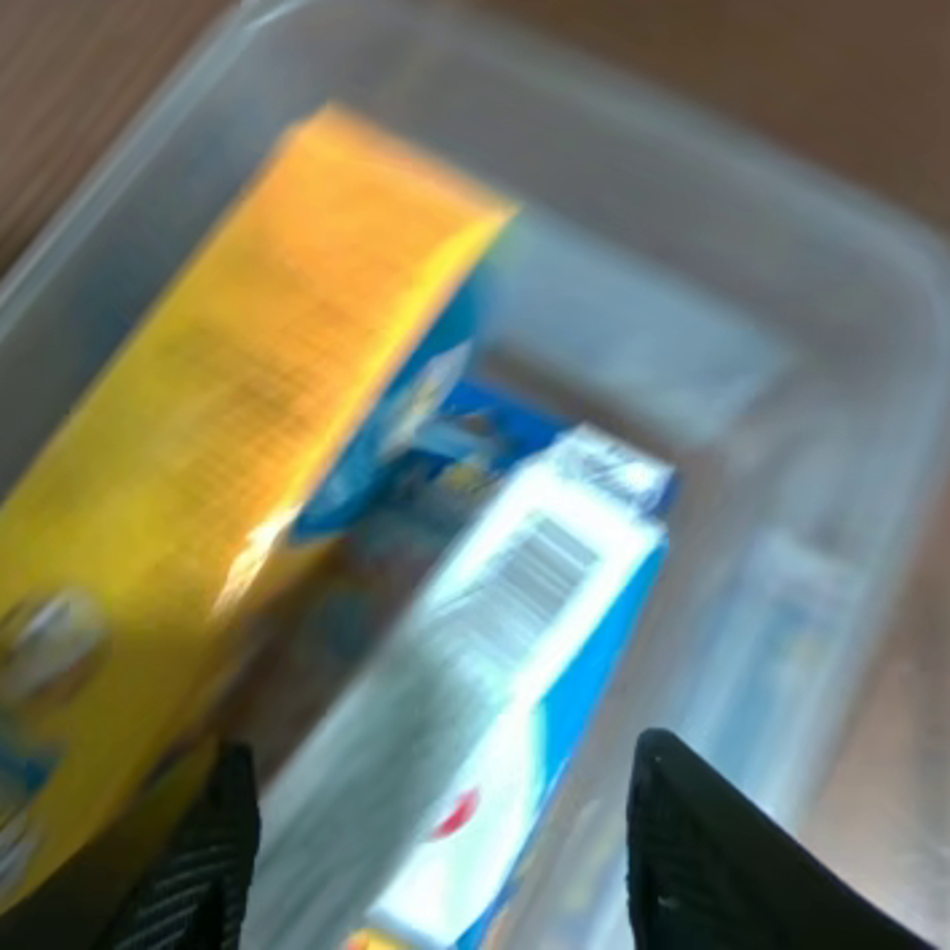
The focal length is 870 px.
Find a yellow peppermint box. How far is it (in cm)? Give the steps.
Location: (52, 670)
Opposite edges: (46, 449), (248, 604)
Size in pixels = sqrt((248 - 46)^2 + (604 - 449)^2) = 255 px
Physical size: about 4.0 cm
Depth = focal length * physical size / size in pixels = 870 * 4.0 / 255 = 13.6 cm
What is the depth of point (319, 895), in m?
0.12
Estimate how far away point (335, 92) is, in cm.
26.1
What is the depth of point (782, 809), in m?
0.20
